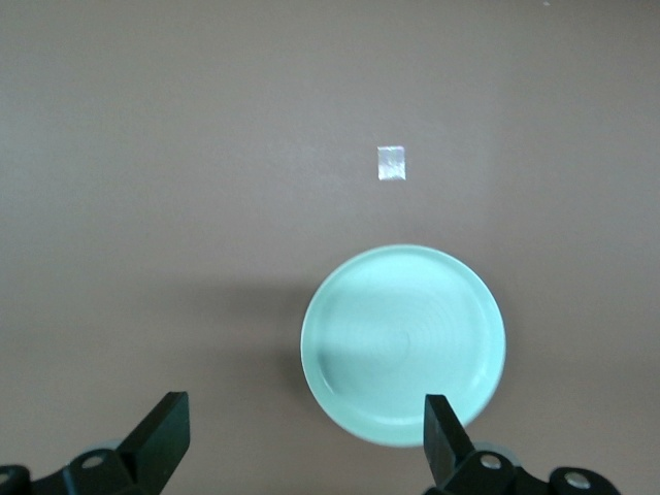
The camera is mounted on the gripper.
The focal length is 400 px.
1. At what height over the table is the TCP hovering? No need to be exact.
around 21 centimetres
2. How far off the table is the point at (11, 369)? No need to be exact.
around 0 centimetres
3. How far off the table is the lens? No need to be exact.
around 37 centimetres
